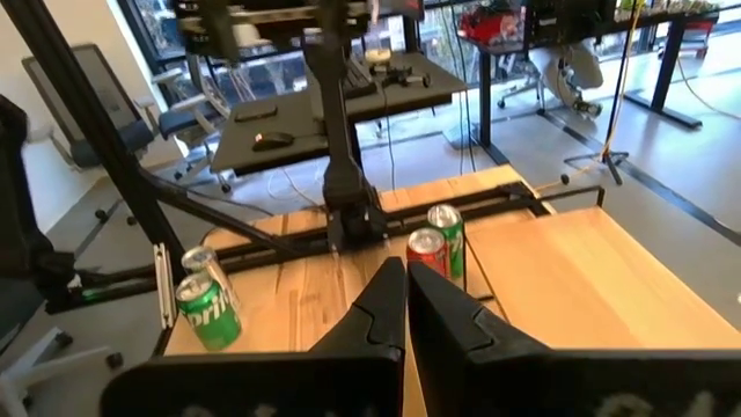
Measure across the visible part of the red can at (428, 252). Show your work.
Physical span ~ 5.9 cm
Endpoints: (406, 252), (446, 252)
Span in the image = 446 - 406 = 40 px
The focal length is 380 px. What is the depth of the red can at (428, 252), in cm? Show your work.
Depth = focal length * physical span / span in the image = 380 * 5.9 / 40 = 56.0 cm
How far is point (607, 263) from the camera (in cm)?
44.5
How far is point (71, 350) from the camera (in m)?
1.760
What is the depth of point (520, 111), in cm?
321.1
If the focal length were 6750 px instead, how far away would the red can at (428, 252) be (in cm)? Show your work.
Depth = focal length * physical span / span in the image = 6750 * 5.9 / 40 = 995.6 cm
